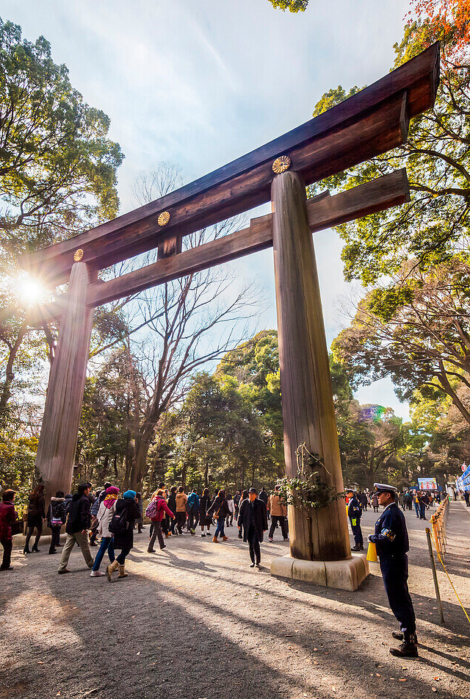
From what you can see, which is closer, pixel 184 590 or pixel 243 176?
pixel 184 590

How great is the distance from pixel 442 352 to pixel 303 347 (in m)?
15.0

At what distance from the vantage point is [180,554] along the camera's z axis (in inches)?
317

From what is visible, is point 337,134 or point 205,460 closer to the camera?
point 337,134

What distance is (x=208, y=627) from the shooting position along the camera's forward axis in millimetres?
3680

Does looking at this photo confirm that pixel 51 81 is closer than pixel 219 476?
Yes

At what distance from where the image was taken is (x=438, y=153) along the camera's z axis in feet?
31.0

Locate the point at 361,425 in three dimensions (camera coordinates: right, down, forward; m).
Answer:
(12.74, 7.76, 34.97)

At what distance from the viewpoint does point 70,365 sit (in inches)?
403

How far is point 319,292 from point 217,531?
27.2 feet

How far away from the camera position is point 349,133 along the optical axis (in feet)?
23.0

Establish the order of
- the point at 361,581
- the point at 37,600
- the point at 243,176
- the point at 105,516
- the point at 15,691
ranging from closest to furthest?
the point at 15,691 < the point at 37,600 < the point at 361,581 < the point at 105,516 < the point at 243,176

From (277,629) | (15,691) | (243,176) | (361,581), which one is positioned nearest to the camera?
(15,691)

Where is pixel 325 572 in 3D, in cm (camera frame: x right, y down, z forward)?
(136, 337, 513)

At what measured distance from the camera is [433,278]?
14.5 m

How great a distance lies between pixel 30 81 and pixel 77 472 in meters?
16.3

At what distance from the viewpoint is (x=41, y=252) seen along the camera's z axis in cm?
1209

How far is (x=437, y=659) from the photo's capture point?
3064mm

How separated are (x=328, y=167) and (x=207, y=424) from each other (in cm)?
1637

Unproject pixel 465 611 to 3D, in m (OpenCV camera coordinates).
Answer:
(2.96, 3.35, 4.36)

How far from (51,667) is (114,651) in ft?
1.77

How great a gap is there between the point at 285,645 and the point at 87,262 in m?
10.9

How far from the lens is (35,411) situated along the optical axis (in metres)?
15.8
